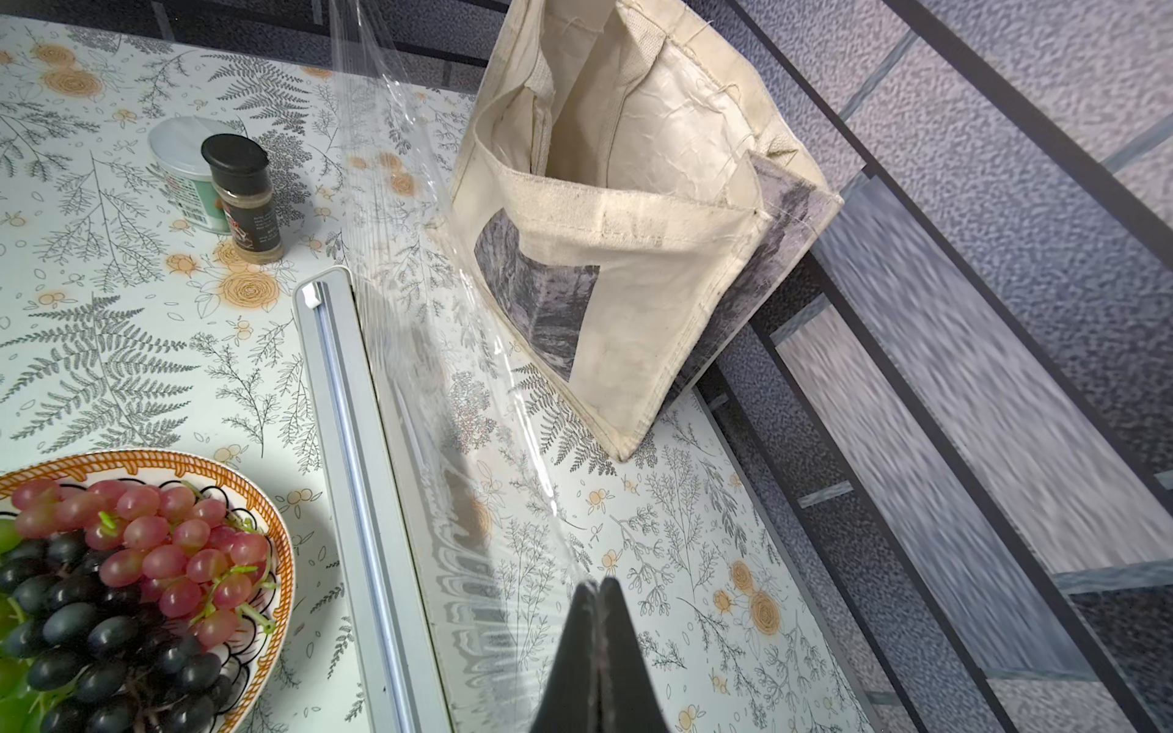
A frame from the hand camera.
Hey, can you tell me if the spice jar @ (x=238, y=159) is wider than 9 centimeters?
No.

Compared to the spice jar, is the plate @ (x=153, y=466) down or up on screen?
Down.

